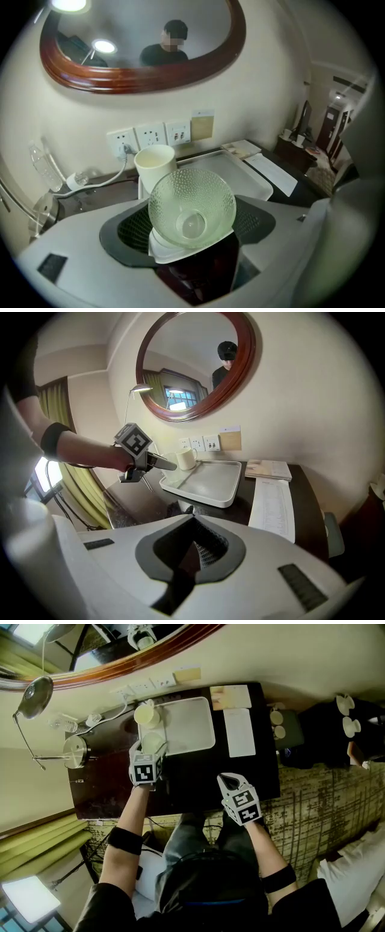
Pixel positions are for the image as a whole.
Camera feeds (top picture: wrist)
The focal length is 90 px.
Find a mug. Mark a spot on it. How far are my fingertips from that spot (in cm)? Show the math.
Where the fingertips would meet: pixel (197, 193), depth ≈ 11.0 cm
Mug: pixel (155, 163), depth ≈ 20.0 cm
Forward = object depth - fingertip depth = 20.0 - 11.0 = 9.0 cm
Right of the fingertips ≈ -8.9 cm
Down from the fingertips ≈ -2.9 cm
Distance = sqrt(forward^2 + right^2 + down^2) = sqrt(9.0^2 + (-8.9)^2 + (-2.9)^2) = 13.0 cm
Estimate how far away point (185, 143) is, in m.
0.354
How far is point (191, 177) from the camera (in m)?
0.097
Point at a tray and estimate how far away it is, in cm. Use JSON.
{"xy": [241, 171], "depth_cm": 26.8}
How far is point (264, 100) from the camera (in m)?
0.422
